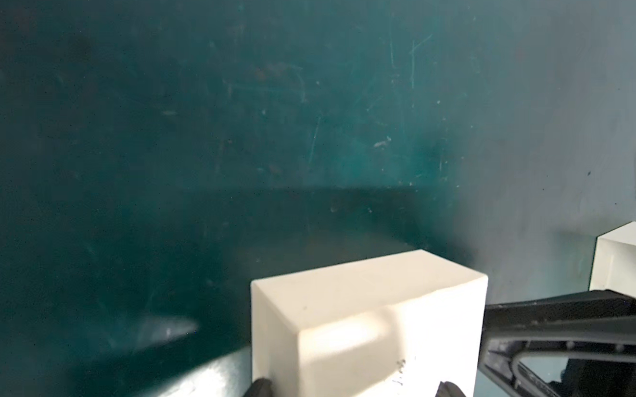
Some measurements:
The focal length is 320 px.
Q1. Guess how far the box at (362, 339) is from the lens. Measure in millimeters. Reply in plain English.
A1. The camera is separated from the box at (362, 339) by 83 millimeters.

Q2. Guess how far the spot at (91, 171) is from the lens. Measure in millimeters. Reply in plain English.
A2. The camera is separated from the spot at (91, 171) by 83 millimeters.

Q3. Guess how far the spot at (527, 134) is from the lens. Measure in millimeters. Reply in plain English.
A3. The camera is separated from the spot at (527, 134) by 171 millimeters.

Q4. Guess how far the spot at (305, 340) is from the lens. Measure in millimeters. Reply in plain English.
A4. The camera is separated from the spot at (305, 340) by 75 millimeters.

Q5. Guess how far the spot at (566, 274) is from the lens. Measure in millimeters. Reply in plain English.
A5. The camera is separated from the spot at (566, 274) by 222 millimeters.

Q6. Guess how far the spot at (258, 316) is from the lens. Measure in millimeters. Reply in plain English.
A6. The camera is separated from the spot at (258, 316) by 99 millimeters.

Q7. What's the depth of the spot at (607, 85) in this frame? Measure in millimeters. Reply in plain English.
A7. Along the camera's viewing axis, the spot at (607, 85) is 213 millimeters out.

